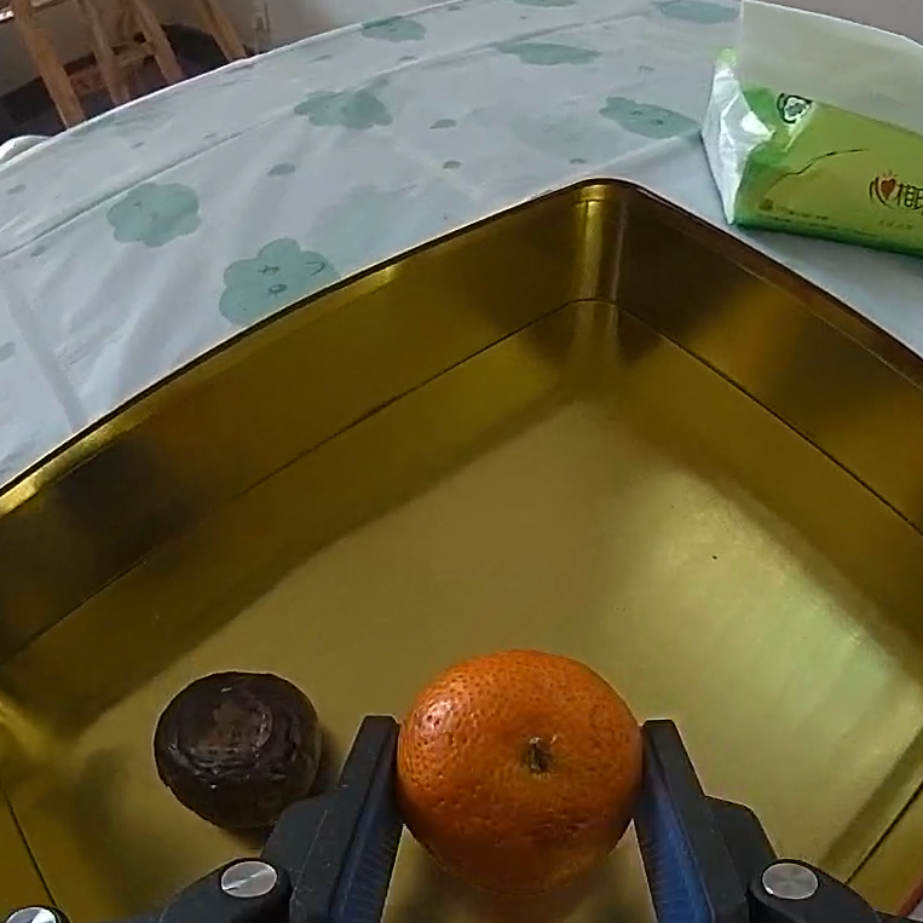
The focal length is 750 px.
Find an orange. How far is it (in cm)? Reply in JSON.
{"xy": [518, 762], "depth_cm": 9.8}
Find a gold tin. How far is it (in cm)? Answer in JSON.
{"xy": [754, 402], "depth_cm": 21.8}
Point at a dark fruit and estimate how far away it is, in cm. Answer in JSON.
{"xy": [236, 749], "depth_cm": 13.7}
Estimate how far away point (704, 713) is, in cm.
16.6
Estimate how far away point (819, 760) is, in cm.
15.9
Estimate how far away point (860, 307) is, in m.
0.25
